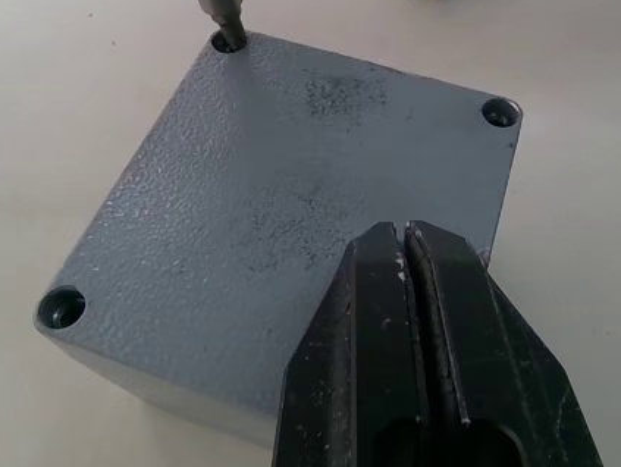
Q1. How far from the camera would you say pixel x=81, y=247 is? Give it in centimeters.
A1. about 10.8 cm

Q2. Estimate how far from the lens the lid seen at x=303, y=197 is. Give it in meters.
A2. about 0.111 m

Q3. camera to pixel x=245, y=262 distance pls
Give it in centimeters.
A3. about 10.6 cm

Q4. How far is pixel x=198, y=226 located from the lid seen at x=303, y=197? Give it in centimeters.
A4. about 2.0 cm

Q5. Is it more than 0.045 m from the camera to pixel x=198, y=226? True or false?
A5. true

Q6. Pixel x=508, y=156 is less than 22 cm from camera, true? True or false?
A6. true

